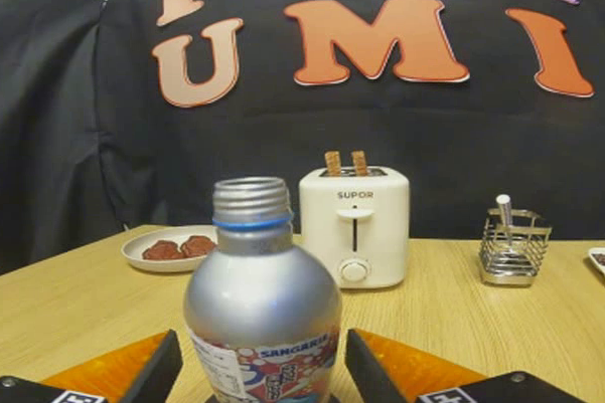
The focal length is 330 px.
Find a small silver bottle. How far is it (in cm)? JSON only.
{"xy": [265, 304], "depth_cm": 12.8}
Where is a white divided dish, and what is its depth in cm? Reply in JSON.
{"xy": [175, 233], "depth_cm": 66.6}
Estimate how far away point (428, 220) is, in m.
0.637
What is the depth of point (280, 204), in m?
0.134
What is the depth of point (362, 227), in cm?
37.4
